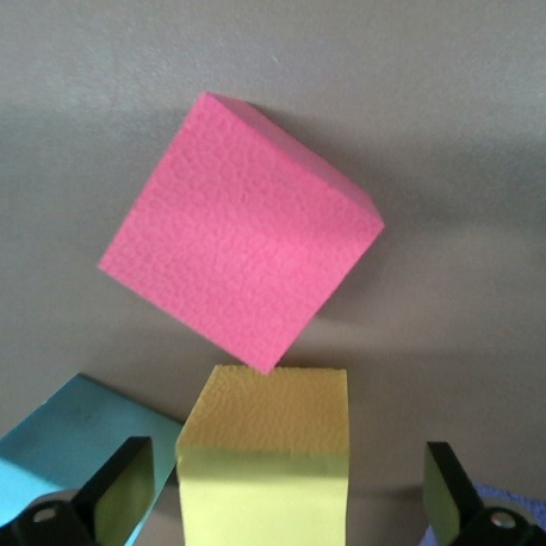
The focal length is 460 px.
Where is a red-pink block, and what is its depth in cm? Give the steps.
Location: (237, 224)
Endpoints: (153, 173), (333, 290)
Apparent size = √((333 − 153)² + (290 − 173)²) = 215 px
Physical size ≈ 5.9 cm
Distance = focal length × physical size ÷ apparent size = 460 × 5.9 ÷ 215 = 12.6 cm
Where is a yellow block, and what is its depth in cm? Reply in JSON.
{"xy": [267, 457], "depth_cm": 15.4}
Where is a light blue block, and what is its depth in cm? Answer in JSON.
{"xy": [51, 447], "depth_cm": 17.9}
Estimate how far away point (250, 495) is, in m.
0.157
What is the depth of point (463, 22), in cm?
16.2
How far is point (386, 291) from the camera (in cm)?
19.6
